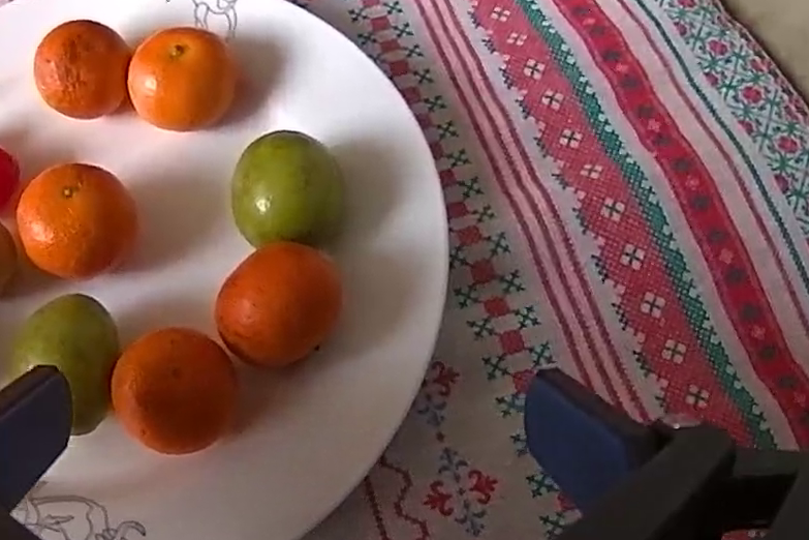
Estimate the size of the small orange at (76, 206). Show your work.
Actual size: about 3.0 cm
Endpoints: (76, 163), (76, 278)
Apparent size = 278 - 163 = 115 px
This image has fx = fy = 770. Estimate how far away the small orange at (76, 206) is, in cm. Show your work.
Depth = focal length * actual size / apparent size = 770 * 3.0 / 115 = 20.1 cm
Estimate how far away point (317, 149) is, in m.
0.196
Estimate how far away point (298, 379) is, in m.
0.185
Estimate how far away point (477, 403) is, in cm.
18.8
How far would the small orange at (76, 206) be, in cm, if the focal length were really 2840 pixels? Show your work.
Depth = focal length * actual size / apparent size = 2840 * 3.0 / 115 = 74.1 cm
